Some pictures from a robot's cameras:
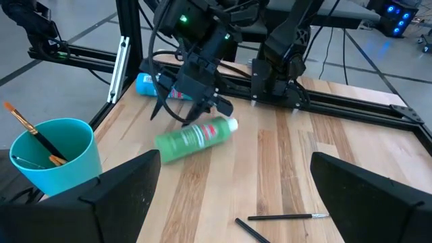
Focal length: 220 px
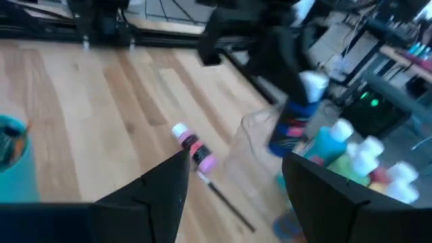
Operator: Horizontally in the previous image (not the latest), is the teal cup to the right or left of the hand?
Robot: Left.
